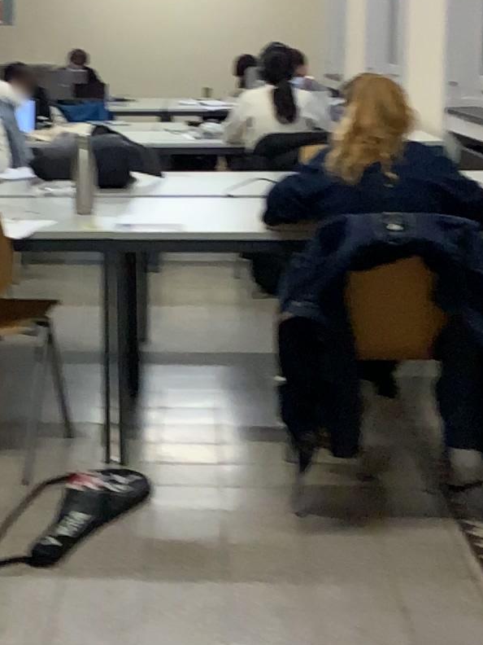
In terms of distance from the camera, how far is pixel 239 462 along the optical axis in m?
3.99

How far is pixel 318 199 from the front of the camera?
12.0 ft

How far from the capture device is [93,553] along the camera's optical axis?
3279 mm

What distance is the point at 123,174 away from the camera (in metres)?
4.79

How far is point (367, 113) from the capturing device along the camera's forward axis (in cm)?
364

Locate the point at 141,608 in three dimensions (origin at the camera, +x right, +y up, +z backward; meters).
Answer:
(-0.23, -0.64, -2.99)

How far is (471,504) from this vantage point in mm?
3655

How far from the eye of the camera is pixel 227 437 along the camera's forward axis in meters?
4.22

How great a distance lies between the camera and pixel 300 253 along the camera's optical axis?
3.61m

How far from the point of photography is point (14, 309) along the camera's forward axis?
4190mm
